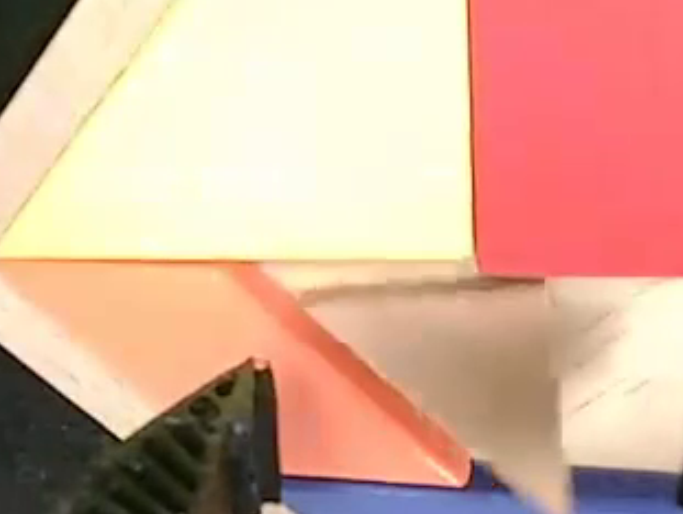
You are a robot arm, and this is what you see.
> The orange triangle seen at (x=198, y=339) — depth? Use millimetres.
145
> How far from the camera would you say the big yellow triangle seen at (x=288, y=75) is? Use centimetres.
12.6
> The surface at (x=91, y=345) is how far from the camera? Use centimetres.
14.8
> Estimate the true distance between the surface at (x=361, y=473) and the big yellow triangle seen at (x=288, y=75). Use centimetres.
6.1
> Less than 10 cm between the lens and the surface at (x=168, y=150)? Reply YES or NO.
NO
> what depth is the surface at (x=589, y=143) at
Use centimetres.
12.4
